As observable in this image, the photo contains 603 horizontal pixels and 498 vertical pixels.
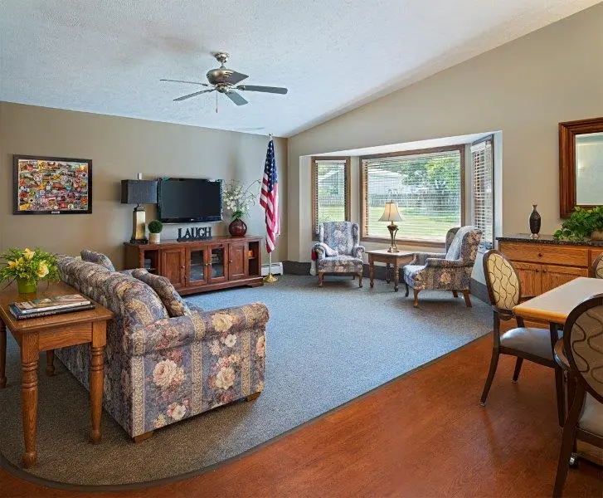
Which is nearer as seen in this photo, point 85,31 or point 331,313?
point 85,31

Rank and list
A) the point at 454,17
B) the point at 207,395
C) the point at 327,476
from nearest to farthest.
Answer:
the point at 327,476 → the point at 207,395 → the point at 454,17

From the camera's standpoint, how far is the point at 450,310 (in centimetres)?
545

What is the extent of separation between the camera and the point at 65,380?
128 inches

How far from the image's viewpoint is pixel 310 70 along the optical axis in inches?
210

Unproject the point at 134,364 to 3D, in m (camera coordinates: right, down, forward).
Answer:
(-0.88, 0.61, 2.36)

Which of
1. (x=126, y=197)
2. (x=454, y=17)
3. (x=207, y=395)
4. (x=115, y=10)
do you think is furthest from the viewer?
(x=126, y=197)

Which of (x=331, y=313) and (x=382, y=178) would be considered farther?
(x=382, y=178)

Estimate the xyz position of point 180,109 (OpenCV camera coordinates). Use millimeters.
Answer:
(-1623, -1873, 6000)

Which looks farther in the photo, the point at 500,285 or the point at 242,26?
the point at 242,26

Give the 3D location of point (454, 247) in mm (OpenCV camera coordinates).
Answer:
(2008, -16, 5891)

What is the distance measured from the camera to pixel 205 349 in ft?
8.60

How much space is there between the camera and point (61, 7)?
349 cm

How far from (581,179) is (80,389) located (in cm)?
520

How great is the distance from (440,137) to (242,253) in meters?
3.30

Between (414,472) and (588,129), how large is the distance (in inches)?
170

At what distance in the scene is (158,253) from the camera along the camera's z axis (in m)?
5.92

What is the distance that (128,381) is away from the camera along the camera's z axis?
237 cm

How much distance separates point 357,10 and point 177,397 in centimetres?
365

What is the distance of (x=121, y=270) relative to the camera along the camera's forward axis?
611 centimetres

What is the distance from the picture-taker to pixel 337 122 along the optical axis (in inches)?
288

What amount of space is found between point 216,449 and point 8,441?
115 centimetres

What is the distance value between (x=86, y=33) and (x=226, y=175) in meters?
3.42
